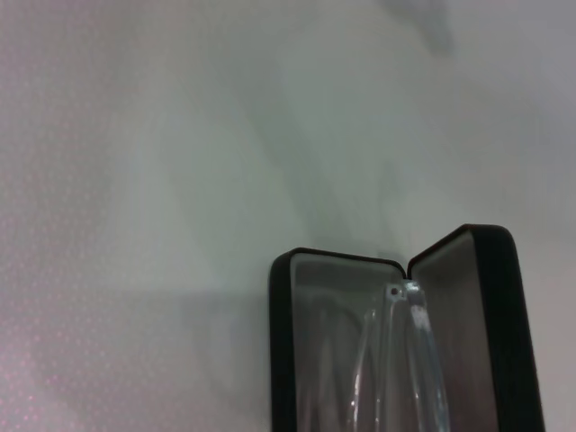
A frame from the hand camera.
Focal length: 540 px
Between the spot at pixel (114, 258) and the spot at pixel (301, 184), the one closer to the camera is the spot at pixel (114, 258).
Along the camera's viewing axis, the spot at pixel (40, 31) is 20 centimetres out.
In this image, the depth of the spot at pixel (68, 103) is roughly 20 centimetres.
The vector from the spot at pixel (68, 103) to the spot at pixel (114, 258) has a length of 6 centimetres.
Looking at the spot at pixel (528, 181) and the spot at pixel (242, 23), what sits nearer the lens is the spot at pixel (242, 23).
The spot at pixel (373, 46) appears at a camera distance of 30 centimetres.
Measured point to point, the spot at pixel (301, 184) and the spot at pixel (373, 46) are 11 centimetres apart.
